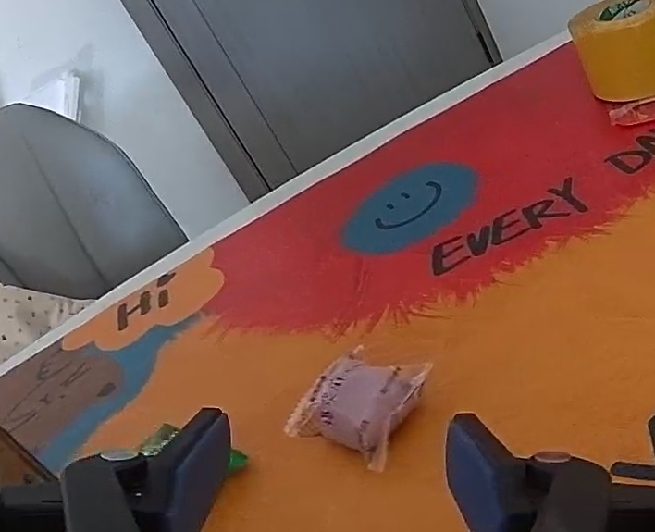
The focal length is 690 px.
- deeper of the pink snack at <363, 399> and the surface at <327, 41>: surface at <327, 41>
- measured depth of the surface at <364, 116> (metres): 2.0
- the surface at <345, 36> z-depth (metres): 1.9
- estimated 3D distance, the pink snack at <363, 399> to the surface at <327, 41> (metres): 1.8
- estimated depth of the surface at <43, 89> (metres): 1.8
